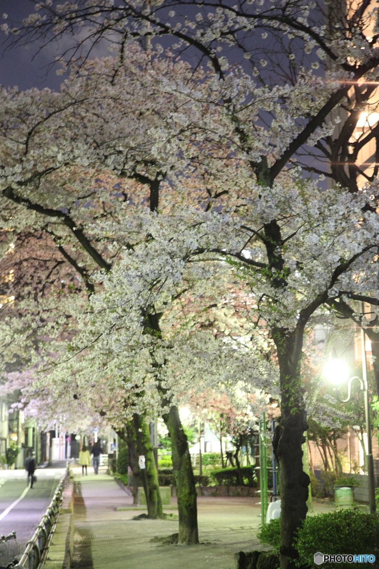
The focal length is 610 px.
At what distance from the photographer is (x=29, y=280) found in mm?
21234

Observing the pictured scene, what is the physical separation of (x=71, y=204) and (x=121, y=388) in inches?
315

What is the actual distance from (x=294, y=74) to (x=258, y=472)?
18460 mm

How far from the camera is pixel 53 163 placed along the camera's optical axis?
1486 cm

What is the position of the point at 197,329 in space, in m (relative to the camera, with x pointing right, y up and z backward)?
(0.19, -1.09, -14.74)

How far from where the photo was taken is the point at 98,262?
13758 mm

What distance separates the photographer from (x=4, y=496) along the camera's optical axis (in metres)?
26.9

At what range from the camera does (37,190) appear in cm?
1416

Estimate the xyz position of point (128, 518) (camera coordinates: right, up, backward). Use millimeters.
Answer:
(-1936, -7376, -19344)

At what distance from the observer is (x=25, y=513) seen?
20.3 m

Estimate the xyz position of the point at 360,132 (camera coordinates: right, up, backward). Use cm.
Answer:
(724, 641, -2589)

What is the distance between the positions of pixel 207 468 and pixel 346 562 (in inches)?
1160

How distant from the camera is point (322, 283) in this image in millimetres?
8359

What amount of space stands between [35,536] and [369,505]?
7929 mm

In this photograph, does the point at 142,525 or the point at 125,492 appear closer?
the point at 142,525

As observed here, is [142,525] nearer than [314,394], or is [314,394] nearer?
[314,394]

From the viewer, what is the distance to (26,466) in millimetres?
32344

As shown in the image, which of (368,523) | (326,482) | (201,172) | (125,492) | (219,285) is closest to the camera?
(368,523)

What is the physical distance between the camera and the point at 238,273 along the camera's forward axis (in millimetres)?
9656

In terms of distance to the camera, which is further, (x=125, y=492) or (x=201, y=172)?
(x=125, y=492)

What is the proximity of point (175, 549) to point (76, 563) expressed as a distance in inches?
87.7

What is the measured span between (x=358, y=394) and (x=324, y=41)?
580 inches

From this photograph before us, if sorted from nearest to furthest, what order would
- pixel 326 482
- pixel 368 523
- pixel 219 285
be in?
pixel 368 523 < pixel 219 285 < pixel 326 482
